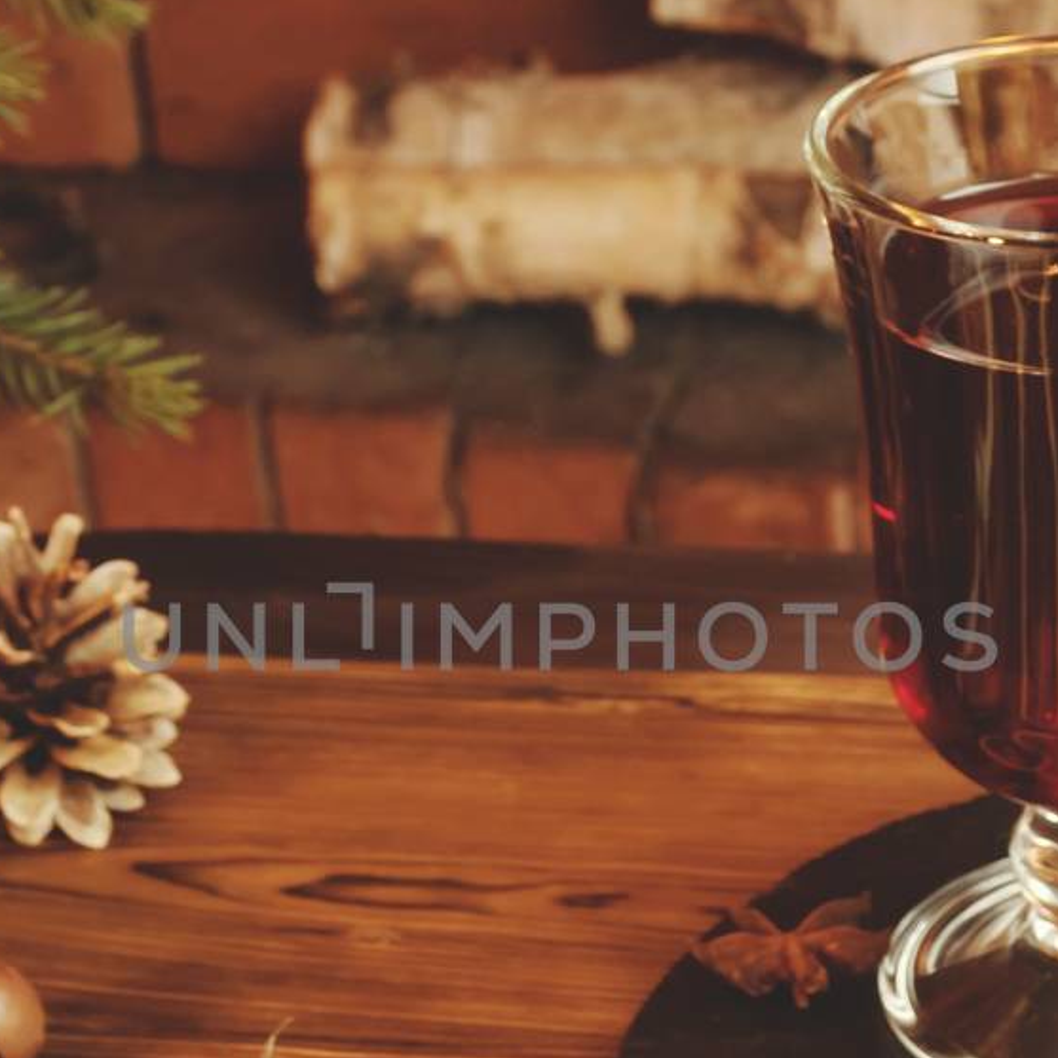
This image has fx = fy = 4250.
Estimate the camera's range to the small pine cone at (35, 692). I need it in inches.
Depth: 26.1 inches.
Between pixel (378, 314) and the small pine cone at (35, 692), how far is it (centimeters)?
31.8 centimeters or so.
